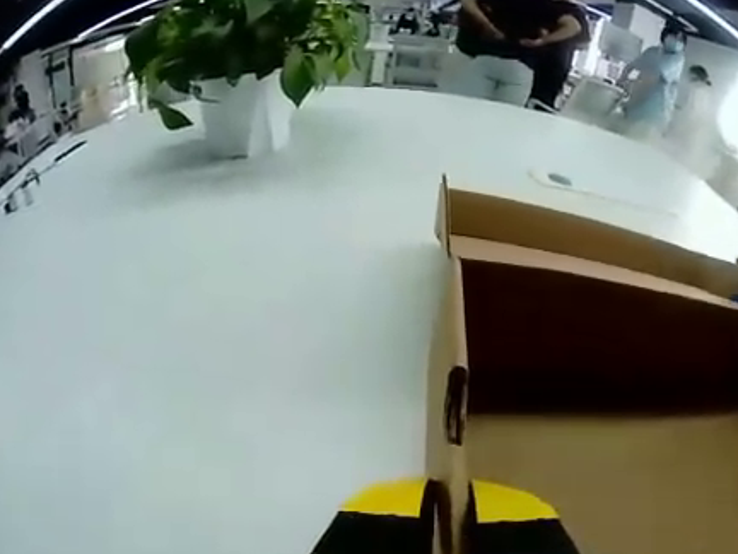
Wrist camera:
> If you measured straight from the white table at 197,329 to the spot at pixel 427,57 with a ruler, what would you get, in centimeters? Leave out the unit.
304.7
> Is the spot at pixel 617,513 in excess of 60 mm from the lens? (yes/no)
yes
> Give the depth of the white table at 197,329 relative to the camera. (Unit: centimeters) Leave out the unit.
24.3
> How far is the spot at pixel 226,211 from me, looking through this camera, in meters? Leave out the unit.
0.371
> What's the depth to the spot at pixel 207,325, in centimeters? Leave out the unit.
24.6
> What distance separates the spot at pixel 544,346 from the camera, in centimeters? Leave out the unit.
16.4
